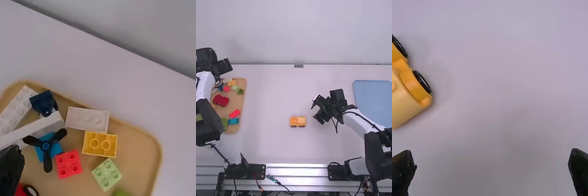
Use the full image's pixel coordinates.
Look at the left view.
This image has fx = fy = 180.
(1) What's the remaining forward stroke to the yellow brick @ (100, 143)?
[A] 5.3 inches
[B] 2.6 inches
Solution: A
(2) What is the projected distance from the fingertips to the white brick @ (88, 119) along the approach direction?
[A] 6.4 inches
[B] 11.4 inches
Solution: A
(3) how much to nudge the hand left or right for the black propeller @ (46, 143)
[A] 3.5 inches to the left
[B] 3.5 inches to the right
Solution: A
(4) Is the yellow brick @ (100, 143) found on the right side of the jaws from the camera's view?
[A] Yes
[B] No
Solution: B
